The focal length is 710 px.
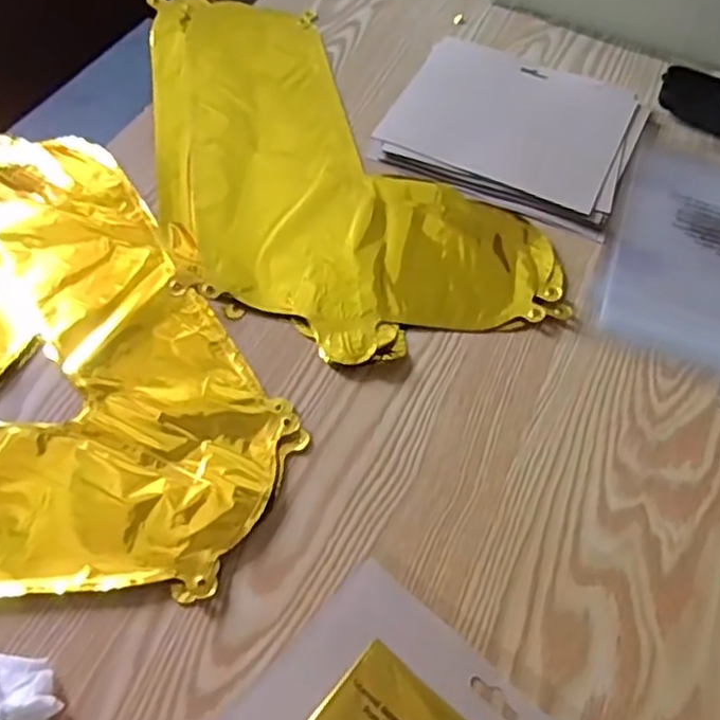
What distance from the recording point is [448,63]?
2.187 ft

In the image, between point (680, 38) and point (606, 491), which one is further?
point (680, 38)

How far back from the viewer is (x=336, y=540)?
422 millimetres

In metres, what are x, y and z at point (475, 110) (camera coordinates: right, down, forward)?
(0.105, -0.227, 0.634)

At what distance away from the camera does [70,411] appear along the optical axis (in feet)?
1.493

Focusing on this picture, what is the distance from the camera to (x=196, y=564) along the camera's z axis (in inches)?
15.90

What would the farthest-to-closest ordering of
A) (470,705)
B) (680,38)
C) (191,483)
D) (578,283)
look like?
(680,38)
(578,283)
(191,483)
(470,705)

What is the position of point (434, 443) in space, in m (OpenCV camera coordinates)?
(0.048, 0.053, 0.460)

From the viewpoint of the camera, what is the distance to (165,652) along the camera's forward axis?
384 millimetres

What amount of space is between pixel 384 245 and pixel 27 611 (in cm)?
33.9

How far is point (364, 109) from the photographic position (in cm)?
64.4

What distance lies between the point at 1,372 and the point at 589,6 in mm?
663

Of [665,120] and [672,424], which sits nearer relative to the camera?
[672,424]

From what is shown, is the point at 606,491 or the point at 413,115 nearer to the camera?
the point at 606,491

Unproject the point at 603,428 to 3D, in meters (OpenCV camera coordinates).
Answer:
(0.161, 0.045, 0.471)

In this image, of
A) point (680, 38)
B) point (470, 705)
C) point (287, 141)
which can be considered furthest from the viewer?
point (680, 38)

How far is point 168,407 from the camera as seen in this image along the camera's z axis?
45.8 centimetres

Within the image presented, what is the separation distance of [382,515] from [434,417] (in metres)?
0.076

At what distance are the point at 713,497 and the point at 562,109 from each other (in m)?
0.368

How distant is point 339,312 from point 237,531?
0.558 ft

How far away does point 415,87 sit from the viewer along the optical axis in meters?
0.646

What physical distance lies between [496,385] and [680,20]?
0.484 m

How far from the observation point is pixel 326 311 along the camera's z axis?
50.6 cm
